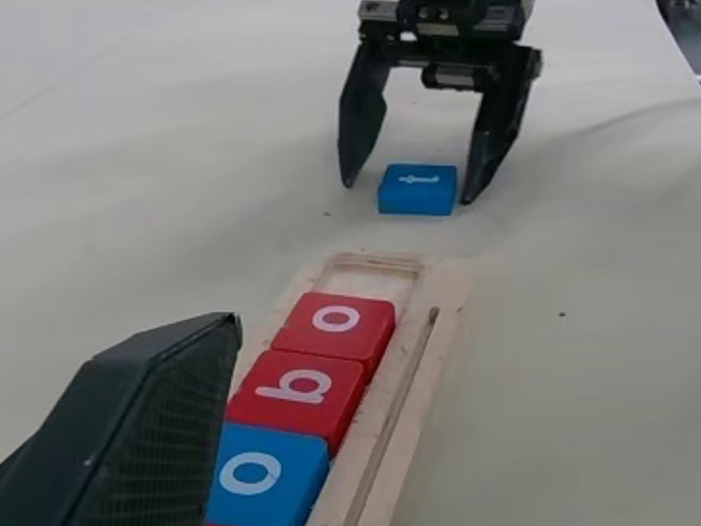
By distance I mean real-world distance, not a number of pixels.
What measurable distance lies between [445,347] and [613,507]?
0.066 metres

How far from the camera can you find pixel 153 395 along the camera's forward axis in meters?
0.074

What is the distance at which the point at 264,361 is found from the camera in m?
0.203

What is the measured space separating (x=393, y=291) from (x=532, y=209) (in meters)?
0.087

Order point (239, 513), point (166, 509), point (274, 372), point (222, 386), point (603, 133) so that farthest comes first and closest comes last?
point (603, 133) → point (274, 372) → point (239, 513) → point (222, 386) → point (166, 509)

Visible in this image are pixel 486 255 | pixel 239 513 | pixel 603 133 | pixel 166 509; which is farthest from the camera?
pixel 603 133

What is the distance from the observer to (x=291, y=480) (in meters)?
0.163

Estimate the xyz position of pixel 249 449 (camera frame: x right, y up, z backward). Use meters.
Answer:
(-0.022, -0.042, -0.172)

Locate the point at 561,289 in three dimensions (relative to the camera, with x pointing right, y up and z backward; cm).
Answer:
(7.1, -0.9, -24.7)

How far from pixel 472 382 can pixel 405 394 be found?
0.075ft

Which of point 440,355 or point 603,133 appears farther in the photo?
point 603,133

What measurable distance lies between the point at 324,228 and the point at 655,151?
0.168 metres

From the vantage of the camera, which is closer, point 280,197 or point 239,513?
point 239,513

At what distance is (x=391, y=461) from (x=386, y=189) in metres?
0.151

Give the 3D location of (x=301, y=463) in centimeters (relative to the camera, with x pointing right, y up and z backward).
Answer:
(-1.1, -4.4, -16.8)

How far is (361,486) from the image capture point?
16.8 cm

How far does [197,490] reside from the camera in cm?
9.1

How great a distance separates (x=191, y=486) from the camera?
87mm

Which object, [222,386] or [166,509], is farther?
[222,386]

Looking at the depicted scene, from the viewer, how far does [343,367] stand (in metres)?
0.198

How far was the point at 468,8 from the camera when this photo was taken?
0.301m

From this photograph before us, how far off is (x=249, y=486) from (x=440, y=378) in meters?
0.062

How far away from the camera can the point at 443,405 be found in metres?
0.199
